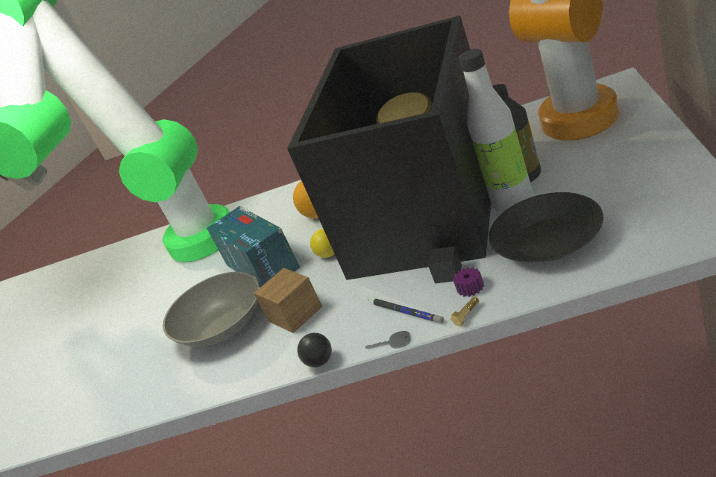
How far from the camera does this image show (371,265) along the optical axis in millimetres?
1137

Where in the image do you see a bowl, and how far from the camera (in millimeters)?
(212, 310), 1206 millimeters

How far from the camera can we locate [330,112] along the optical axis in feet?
3.87

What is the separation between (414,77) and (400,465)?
88.9 centimetres

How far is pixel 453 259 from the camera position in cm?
106.2

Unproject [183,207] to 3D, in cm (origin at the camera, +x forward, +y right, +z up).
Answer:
(132.2, -27.8, 4.9)

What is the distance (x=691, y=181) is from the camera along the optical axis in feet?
3.52

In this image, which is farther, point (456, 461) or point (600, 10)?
point (456, 461)

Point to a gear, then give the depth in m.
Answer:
(468,282), 1.032 m

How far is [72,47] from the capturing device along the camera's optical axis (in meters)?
1.20

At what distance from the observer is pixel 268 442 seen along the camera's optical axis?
1968 millimetres

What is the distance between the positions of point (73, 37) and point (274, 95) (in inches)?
101.78

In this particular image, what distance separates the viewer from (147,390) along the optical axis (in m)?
1.11

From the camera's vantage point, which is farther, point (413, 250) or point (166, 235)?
point (166, 235)

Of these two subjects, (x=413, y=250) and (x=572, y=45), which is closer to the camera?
(x=413, y=250)

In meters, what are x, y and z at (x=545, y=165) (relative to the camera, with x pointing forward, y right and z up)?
(1.224, 0.277, 0.109)

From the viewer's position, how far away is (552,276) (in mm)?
1018

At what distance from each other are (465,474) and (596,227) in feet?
2.74

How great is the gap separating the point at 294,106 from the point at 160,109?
2.969ft
